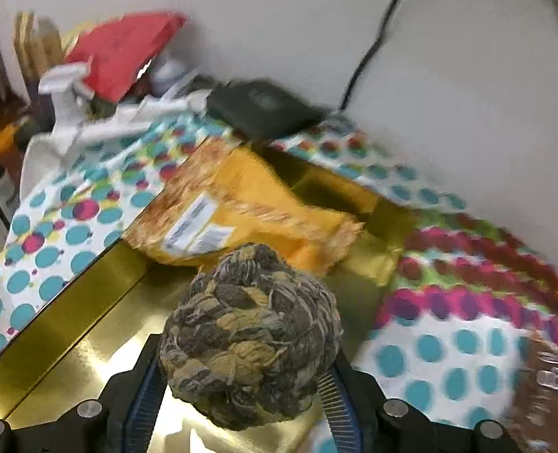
The camera sees the point at x=356, y=44 at a depth of 342 mm.
The distance between the lens and the point at x=123, y=288 is 220 mm.
From the viewpoint of this photo, the point at x=3, y=426 is 52 mm away.
